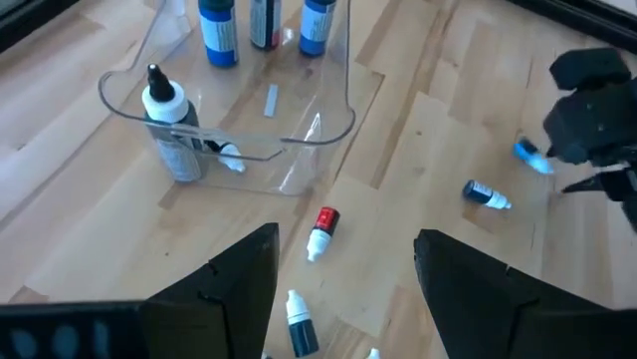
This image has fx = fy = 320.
what is distance of the surface at (73, 47) to the camera
Options: 129 centimetres | 34 centimetres | 66 centimetres | 18 centimetres
34 centimetres
The surface at (187, 119) is less than 40 centimetres from camera, true?
Options: Yes | No
Yes
What's the distance to the surface at (127, 278) from the camera position?
Options: 25 centimetres | 17 centimetres
25 centimetres
Now find how far the surface at (127, 278) is from the surface at (254, 134).
Options: 33 centimetres | 17 centimetres | 64 centimetres | 9 centimetres
17 centimetres
Is it more than 50 centimetres from the camera to the surface at (163, 143)?
Options: No | Yes
No
